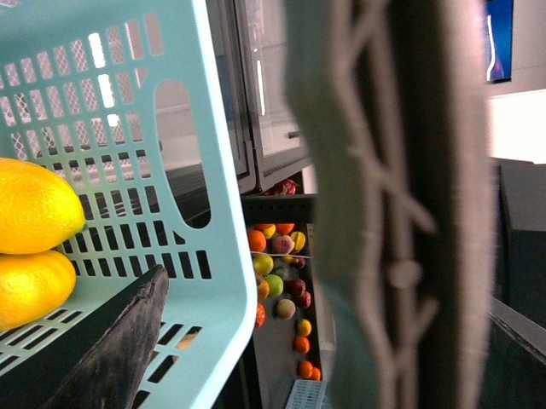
the surface at (27, 295) z-depth (centimetres): 23.8
the surface at (144, 246) camera depth (centimetres): 27.3
excess range of the surface at (545, 262) relative to the surface at (123, 97) (centimetres): 4.7
camera range to the surface at (179, 71) (centimetres): 22.4
d(the surface at (545, 262), the surface at (179, 71)) (centimetres): 32.9
measured depth of the surface at (124, 257) (centimetres): 27.7
the surface at (26, 83) depth from viewpoint (centimetres): 24.9
